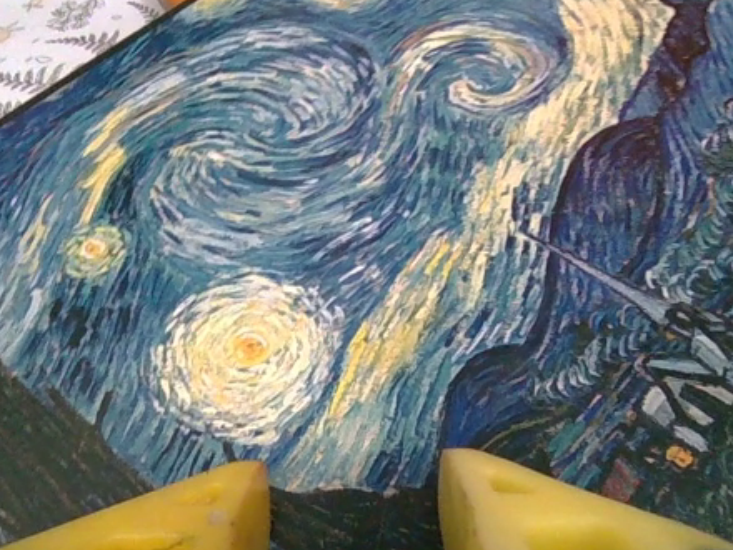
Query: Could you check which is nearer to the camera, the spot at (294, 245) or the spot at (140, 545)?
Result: the spot at (140, 545)
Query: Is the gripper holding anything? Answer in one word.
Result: No
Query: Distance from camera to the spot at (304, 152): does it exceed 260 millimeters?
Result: no
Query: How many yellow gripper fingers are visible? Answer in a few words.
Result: Two yellow fingers
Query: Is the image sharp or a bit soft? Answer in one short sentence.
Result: The image is a bit soft, but the brushstrokes are still visible.
